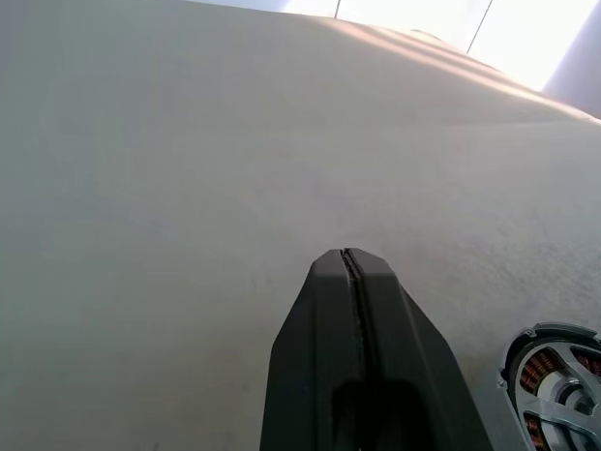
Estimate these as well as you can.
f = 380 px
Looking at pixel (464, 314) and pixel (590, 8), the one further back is pixel (590, 8).
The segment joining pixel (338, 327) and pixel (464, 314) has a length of 16.0 cm.
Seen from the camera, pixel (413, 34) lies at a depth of 75.0 cm.
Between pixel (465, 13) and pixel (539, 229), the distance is 76.3 cm.
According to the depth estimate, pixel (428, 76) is 53.7 cm from the camera.
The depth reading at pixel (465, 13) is 84.7 cm.
